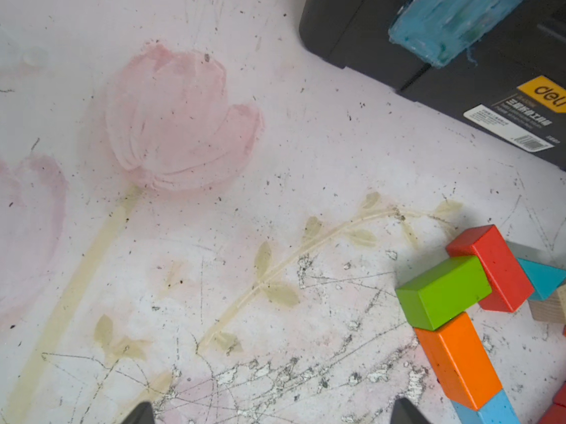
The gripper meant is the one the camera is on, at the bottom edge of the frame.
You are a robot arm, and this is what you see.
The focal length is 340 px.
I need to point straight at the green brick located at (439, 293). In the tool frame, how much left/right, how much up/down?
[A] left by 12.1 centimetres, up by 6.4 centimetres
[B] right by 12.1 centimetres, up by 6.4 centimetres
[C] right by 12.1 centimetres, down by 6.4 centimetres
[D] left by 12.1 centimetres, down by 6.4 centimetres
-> C
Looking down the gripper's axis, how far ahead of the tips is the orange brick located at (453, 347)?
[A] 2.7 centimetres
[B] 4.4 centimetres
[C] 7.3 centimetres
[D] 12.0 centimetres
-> D
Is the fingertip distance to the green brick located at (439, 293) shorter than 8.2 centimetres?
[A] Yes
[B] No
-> B
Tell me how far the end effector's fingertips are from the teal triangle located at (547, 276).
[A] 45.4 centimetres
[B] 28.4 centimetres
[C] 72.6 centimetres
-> B
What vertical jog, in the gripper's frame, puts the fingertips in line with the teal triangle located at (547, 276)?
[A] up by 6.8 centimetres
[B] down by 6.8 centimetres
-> B
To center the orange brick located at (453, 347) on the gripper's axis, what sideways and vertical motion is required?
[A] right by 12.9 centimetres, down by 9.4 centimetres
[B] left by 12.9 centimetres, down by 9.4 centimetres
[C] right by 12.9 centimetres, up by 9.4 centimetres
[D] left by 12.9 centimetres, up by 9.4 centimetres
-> A
